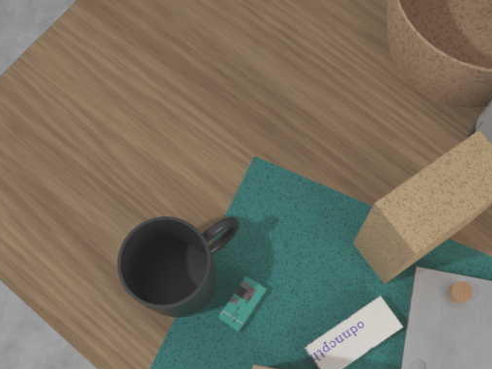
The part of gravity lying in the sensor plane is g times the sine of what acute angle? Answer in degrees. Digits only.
19
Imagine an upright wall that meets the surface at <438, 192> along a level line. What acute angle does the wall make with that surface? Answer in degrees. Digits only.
90
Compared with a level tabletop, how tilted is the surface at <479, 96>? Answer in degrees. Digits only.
81
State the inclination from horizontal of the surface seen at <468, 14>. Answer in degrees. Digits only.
0
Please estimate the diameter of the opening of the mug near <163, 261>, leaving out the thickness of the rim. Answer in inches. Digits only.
3
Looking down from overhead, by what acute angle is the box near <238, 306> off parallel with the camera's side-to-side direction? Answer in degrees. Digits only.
57
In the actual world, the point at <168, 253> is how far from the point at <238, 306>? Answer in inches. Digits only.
4
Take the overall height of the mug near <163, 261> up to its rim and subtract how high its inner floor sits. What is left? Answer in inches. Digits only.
4
